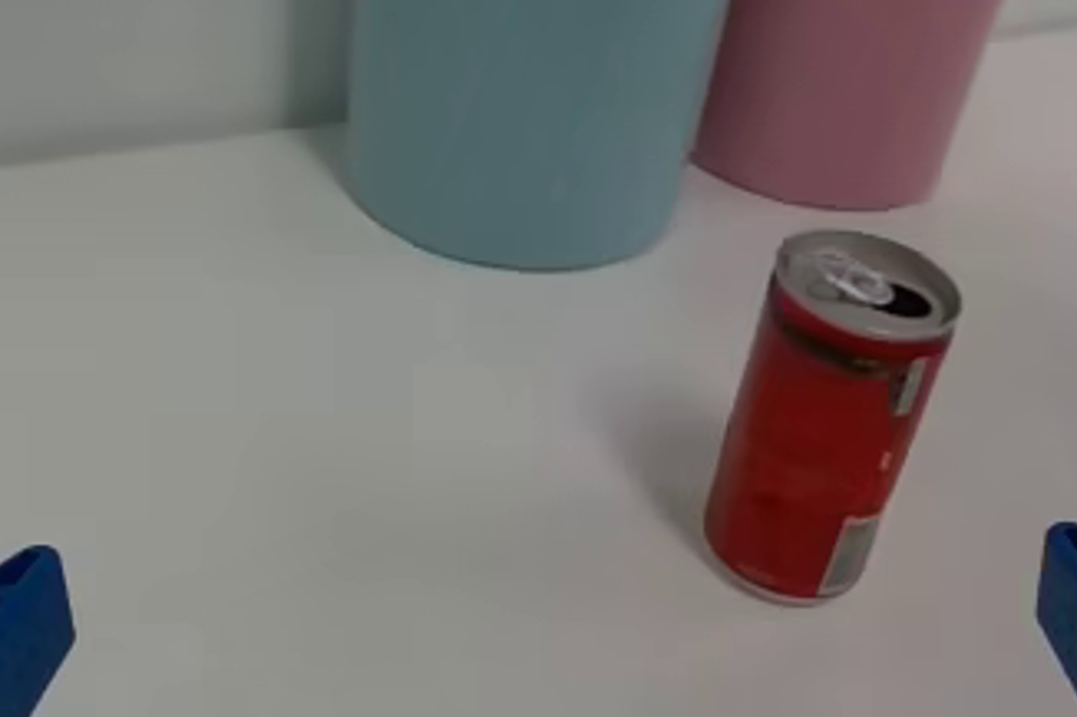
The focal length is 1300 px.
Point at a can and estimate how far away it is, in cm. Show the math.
Position in the image: (824, 417)
Opposite edges: (767, 592), (885, 238)
Size in pixels = sqrt((885 - 767)^2 + (592 - 238)^2) = 373 px
True size: about 11.2 cm
Distance from the camera = focal length * true size / size in pixels = 1300 * 11.2 / 373 = 39.0 cm
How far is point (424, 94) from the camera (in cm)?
50.6
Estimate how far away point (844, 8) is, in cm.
56.3
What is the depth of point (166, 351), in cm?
45.3
